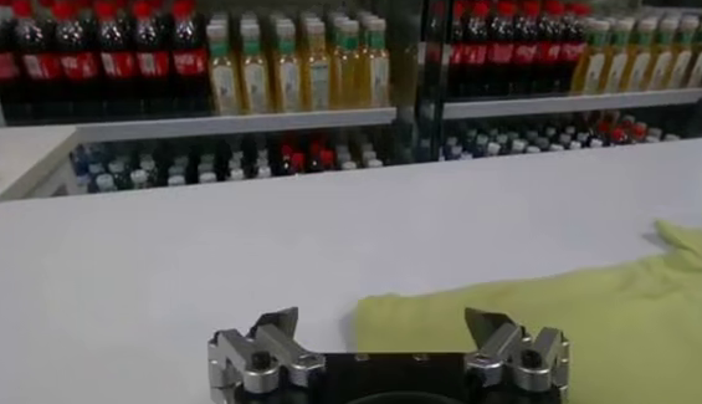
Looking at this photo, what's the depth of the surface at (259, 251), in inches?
14.6 in

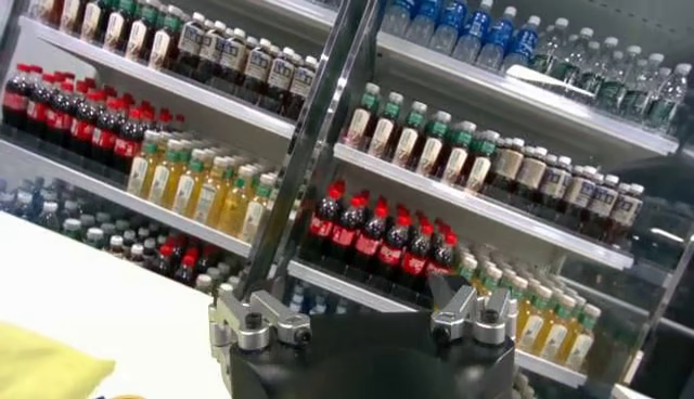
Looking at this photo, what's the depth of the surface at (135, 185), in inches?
41.3 in

